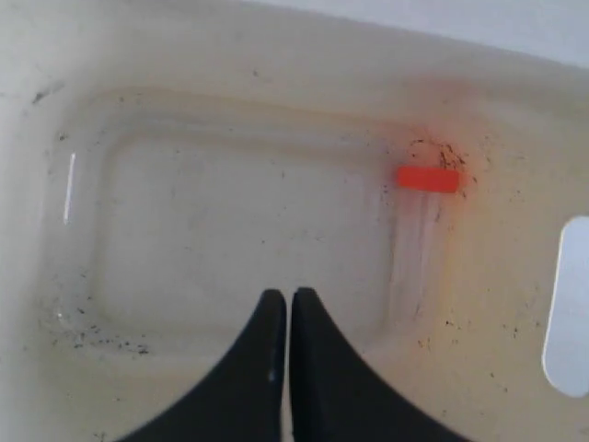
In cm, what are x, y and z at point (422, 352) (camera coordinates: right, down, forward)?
(8.1, 9.3, 28.4)

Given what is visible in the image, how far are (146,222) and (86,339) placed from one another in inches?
2.78

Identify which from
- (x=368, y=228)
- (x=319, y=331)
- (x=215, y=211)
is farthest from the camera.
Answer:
(x=368, y=228)

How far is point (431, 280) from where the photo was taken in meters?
0.29

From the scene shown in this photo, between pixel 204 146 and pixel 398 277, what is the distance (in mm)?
145

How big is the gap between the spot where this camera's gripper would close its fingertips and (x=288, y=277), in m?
0.15

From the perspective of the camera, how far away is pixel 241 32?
5.37 inches

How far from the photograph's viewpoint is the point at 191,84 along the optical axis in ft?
0.70

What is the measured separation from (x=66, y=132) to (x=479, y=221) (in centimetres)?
22.4

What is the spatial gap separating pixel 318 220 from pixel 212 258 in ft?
0.22

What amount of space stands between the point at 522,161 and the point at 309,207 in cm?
11.5

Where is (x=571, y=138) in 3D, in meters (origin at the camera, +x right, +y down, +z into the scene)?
(0.115, -0.026, 0.188)

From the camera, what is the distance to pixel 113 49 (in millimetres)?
158

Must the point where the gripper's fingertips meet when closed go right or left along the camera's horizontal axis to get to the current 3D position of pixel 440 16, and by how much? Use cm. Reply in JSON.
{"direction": "right", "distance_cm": 4.2}

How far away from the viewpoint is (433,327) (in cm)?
28.3

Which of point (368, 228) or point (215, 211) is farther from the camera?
point (368, 228)

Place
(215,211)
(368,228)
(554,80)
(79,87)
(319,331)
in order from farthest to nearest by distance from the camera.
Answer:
(368,228)
(215,211)
(79,87)
(554,80)
(319,331)

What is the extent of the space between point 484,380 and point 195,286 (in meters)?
0.16

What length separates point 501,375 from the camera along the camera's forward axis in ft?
0.75

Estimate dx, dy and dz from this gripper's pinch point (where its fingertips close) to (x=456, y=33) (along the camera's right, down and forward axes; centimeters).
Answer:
(4.8, -8.0, 1.2)

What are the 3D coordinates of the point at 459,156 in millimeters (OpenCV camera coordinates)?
(96, -26, 263)

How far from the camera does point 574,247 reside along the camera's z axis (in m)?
0.20

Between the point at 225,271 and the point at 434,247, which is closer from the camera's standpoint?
the point at 225,271

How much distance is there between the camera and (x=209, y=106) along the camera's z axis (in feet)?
0.81

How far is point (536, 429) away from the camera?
0.20 metres

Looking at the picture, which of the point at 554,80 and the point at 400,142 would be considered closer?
the point at 554,80

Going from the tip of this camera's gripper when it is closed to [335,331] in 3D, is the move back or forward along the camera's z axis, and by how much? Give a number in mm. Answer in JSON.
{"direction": "back", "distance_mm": 26}
